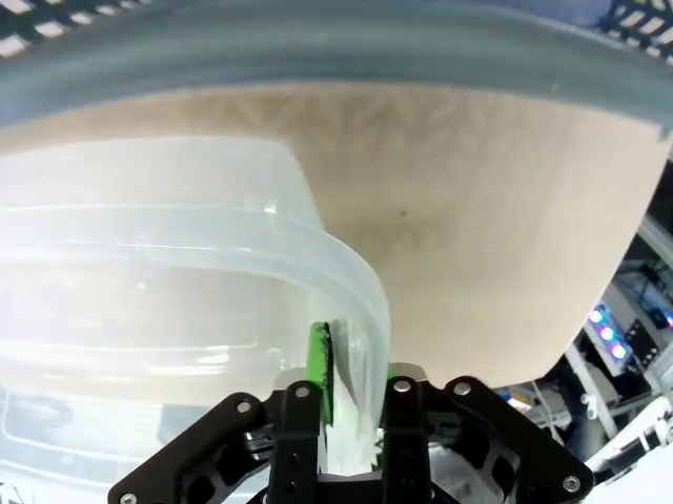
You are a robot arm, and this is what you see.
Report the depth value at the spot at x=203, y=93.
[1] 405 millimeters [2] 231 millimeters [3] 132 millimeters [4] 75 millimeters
[3] 132 millimeters
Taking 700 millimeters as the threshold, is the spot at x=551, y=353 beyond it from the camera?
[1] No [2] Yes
[1] No
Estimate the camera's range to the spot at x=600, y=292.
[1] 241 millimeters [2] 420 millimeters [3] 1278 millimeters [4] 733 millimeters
[1] 241 millimeters
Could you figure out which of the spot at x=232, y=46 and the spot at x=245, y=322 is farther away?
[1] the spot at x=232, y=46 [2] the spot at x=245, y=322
[2] the spot at x=245, y=322
